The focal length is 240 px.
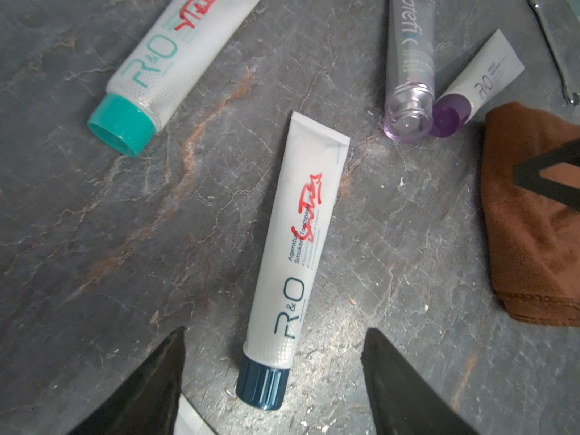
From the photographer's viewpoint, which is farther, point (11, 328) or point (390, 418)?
point (11, 328)

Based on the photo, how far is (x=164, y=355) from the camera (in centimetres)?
7.8

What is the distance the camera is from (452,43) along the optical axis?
0.255 meters

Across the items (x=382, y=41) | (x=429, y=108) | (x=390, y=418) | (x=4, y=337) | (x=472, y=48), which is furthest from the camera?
(x=472, y=48)

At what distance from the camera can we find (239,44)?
0.573 ft

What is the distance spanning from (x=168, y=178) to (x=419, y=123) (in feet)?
0.619

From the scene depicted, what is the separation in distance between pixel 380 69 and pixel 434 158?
0.086 m

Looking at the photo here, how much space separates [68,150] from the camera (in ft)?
0.429

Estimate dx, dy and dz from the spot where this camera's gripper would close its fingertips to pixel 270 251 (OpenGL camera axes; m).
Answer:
(-0.004, 0.029, -0.049)

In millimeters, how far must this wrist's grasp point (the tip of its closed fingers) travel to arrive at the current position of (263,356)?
37

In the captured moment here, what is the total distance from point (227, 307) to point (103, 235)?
0.083m

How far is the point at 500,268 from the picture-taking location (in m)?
0.221

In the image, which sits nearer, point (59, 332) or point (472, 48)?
point (59, 332)

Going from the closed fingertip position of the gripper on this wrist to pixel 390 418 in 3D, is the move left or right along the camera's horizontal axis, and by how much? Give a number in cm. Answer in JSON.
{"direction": "right", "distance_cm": 4.0}

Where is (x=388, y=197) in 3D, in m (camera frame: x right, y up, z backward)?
(0.077, 0.016, -0.201)

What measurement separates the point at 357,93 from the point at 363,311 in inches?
6.34

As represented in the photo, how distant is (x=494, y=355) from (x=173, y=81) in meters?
0.305

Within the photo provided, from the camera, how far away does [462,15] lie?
0.879 feet

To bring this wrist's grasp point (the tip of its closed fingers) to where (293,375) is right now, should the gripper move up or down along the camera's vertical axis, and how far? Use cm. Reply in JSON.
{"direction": "down", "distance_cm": 4.7}

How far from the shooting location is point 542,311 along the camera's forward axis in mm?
209

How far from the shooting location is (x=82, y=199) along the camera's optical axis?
0.130 m

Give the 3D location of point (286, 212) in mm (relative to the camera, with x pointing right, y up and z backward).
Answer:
(-3, 3, -153)

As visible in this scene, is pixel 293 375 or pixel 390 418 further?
pixel 293 375

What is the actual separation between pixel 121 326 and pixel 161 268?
0.035 m

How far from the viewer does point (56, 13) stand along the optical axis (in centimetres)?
13.7

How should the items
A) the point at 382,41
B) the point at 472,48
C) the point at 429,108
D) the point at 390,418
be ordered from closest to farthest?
the point at 390,418 < the point at 429,108 < the point at 382,41 < the point at 472,48

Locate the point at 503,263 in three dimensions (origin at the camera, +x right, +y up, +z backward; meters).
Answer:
(0.178, -0.036, -0.220)
